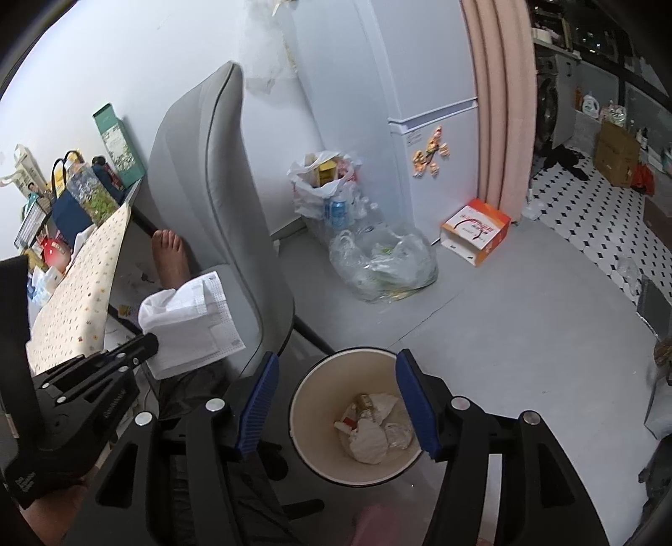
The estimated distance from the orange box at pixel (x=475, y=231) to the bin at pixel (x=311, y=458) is thirty-eight inches.
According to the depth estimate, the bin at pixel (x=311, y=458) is fourteen inches from the camera.
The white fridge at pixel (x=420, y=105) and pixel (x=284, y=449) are forty-six inches apart.
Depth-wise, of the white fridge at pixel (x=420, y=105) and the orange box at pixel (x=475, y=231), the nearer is the white fridge.
